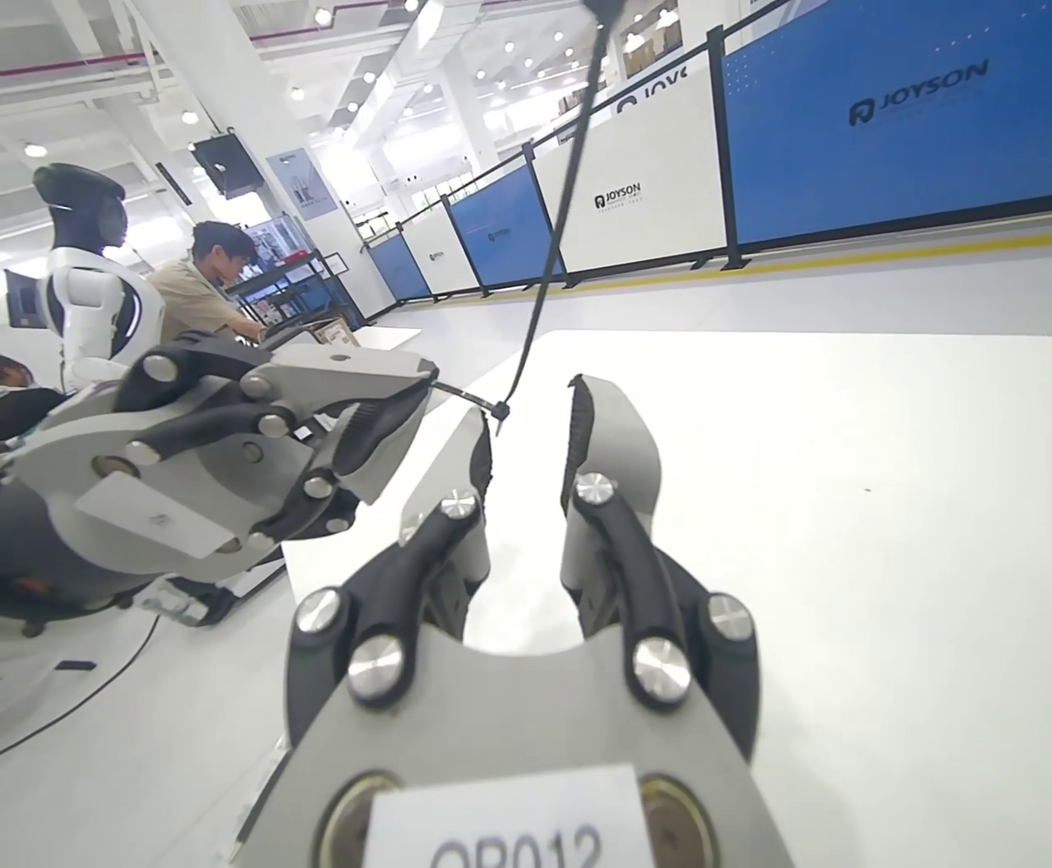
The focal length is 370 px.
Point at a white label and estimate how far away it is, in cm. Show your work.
Location: (582, 818)
Edges: (371, 816), (643, 816)
Apparent size = 643 - 371 = 272 px
Actual size ≈ 3.2 cm
Distance from the camera = focal length * actual size / apparent size = 370 * 3.2 / 272 = 4.4 cm
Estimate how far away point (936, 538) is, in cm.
22.4
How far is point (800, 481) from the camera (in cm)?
28.8
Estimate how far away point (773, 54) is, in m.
1.499
